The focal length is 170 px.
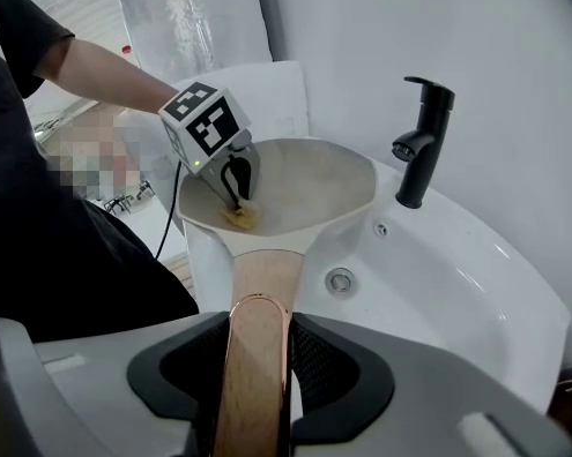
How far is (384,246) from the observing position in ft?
0.896

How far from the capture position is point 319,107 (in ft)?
1.412

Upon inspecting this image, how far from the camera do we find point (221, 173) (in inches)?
9.54

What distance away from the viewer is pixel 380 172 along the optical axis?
1.066ft

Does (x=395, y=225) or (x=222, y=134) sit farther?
(x=395, y=225)

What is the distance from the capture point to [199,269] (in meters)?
0.210

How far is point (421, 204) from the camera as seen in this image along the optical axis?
25.4 centimetres

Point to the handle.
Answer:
[261,285]

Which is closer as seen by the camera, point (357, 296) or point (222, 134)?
point (222, 134)

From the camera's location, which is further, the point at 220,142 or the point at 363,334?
the point at 220,142

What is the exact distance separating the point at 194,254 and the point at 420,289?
341mm

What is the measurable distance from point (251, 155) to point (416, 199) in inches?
10.53

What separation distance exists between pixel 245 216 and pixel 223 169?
8.6 cm

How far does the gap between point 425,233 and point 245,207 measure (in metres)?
0.285

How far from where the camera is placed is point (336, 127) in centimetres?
42.3

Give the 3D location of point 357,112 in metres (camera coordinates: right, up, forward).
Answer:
(0.169, 0.264, 0.351)

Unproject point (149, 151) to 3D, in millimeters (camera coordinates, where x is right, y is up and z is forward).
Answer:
(-324, 190, 327)

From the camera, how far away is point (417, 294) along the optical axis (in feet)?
0.763
